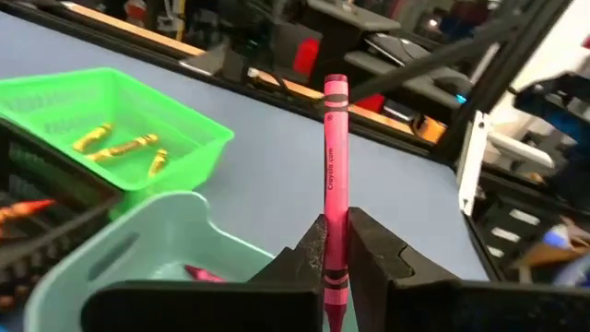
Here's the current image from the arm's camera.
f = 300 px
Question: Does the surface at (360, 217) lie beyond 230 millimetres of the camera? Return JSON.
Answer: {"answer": false}

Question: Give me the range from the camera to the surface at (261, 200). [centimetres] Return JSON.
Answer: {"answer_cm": 29.0}

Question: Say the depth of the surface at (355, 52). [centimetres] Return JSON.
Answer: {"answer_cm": 79.9}

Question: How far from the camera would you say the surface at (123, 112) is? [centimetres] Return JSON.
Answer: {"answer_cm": 30.3}

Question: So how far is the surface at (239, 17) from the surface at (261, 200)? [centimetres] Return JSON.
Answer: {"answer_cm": 27.2}

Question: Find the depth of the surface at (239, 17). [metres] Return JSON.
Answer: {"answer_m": 0.410}

